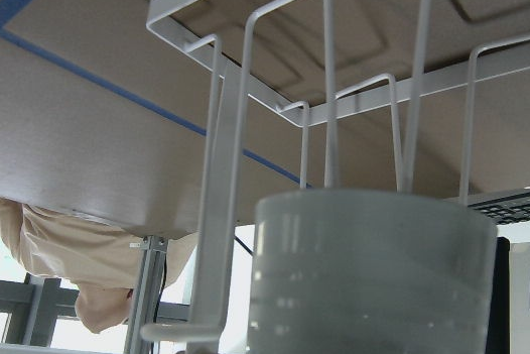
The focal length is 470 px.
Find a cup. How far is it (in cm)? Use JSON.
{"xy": [372, 320], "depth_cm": 10.6}
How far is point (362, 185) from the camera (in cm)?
47.1
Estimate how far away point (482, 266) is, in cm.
11.8
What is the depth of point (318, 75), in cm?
28.5
